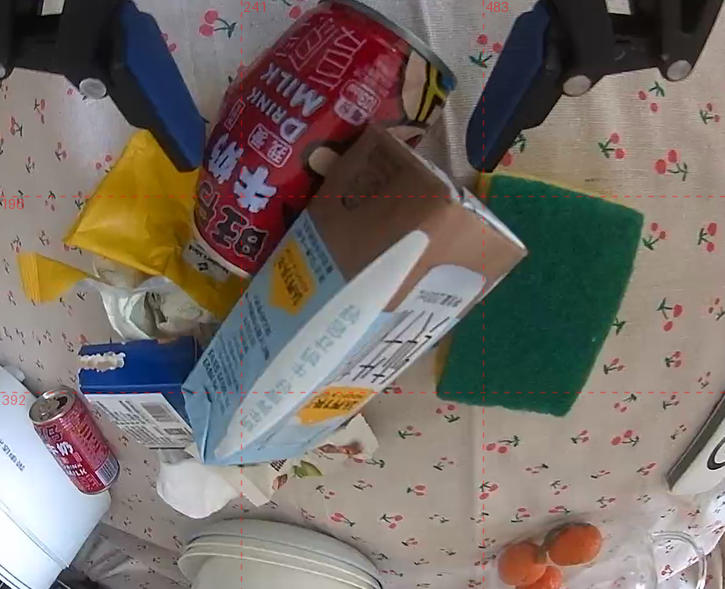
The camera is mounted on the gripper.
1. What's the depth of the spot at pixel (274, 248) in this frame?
10.8 cm
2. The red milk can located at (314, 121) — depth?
9.0 cm
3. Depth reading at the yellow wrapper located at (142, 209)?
13.3 cm
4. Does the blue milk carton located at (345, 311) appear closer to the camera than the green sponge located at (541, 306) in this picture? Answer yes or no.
yes
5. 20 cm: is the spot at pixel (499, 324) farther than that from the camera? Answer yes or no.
no
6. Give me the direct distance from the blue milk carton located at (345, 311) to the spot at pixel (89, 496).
37.4 cm
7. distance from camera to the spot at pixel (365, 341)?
9.1 cm
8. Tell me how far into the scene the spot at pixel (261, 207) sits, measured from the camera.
10.0 cm
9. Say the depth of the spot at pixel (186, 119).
8.8 cm
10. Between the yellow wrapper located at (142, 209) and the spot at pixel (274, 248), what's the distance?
6.9 cm
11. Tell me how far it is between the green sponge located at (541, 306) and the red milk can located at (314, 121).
9.2 cm
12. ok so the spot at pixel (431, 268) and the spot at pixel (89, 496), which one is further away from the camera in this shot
the spot at pixel (89, 496)
